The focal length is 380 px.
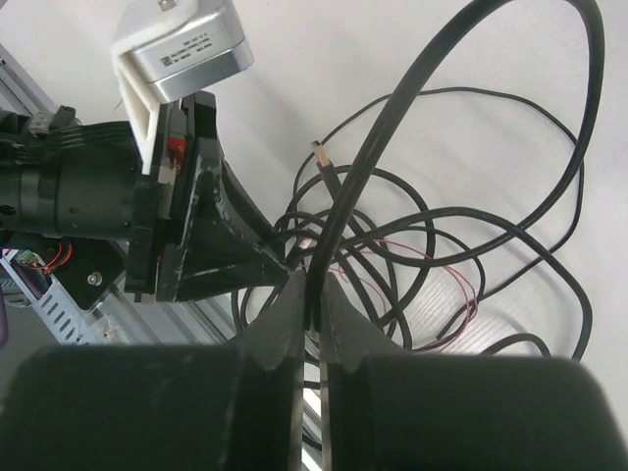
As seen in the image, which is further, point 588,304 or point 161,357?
point 588,304

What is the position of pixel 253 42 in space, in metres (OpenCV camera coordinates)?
(-0.066, -0.189, 0.379)

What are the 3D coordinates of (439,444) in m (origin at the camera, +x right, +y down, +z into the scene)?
(0.009, 0.016, 0.029)

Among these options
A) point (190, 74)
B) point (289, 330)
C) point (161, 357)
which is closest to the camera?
point (161, 357)

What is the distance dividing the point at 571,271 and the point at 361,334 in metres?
0.30

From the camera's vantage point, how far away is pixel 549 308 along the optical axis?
314 millimetres

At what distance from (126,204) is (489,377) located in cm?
18.2

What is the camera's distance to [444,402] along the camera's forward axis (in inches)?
1.22

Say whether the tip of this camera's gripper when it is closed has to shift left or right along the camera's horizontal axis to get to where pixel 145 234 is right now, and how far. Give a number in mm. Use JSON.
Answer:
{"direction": "left", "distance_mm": 81}

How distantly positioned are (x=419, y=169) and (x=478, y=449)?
0.33m

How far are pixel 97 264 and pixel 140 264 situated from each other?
0.23 meters

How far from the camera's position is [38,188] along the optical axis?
16.6 centimetres

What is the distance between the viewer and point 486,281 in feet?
1.06

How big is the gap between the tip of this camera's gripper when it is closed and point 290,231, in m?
0.20

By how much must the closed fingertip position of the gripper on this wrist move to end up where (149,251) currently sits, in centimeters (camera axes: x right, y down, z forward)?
(-8.1, -0.9, 3.6)

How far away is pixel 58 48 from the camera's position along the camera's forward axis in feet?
1.39

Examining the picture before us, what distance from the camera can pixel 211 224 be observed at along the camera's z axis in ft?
0.66

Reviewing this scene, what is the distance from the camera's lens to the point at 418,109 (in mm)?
348

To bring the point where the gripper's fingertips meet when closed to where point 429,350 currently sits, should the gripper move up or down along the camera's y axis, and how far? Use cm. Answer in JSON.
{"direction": "down", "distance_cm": 8.3}

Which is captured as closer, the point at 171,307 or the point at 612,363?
the point at 612,363

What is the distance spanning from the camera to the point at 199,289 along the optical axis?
0.742 feet

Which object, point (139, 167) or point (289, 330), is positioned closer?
point (289, 330)

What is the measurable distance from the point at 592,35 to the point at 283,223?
1.008 feet

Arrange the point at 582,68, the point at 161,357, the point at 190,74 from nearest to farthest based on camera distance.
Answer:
the point at 161,357 → the point at 190,74 → the point at 582,68

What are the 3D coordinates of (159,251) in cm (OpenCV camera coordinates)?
(-8.2, 0.9, 19.5)

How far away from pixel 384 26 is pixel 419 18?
0.03m

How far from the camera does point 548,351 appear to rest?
0.31m
